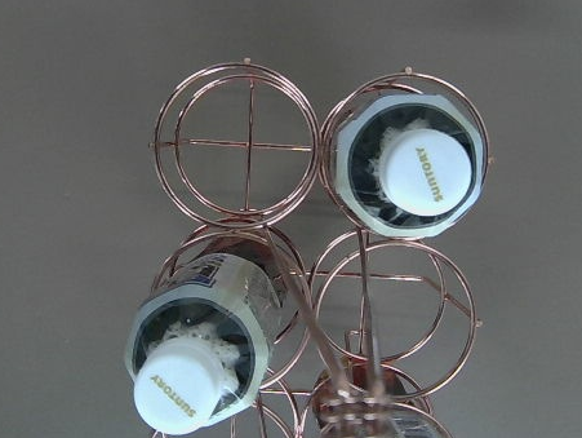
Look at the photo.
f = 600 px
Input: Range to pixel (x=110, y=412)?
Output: 48.4 cm.
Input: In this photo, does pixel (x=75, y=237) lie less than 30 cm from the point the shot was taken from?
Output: No.
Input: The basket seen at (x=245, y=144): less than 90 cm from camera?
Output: Yes.
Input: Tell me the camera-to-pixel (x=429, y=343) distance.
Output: 47.7 cm.
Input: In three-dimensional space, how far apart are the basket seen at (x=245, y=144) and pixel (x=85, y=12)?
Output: 15.6 cm.
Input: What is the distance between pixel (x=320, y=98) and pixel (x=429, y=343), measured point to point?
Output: 20.8 cm.
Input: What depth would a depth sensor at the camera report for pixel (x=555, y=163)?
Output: 45.9 cm.
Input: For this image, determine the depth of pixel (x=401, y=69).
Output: 45.1 cm.
